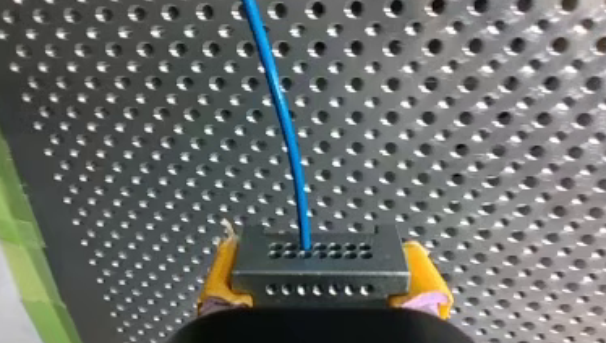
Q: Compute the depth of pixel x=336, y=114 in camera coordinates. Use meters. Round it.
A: Looks like 0.28 meters.
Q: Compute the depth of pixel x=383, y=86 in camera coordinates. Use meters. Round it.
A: Looks like 0.27 meters.
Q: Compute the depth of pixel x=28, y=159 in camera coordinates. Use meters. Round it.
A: Looks like 0.35 meters.
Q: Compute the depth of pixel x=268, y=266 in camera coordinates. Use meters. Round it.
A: Looks like 0.11 meters.
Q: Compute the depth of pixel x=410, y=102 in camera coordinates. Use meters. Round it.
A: Looks like 0.27 meters.
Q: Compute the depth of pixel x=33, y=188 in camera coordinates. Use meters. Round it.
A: Looks like 0.36 meters.
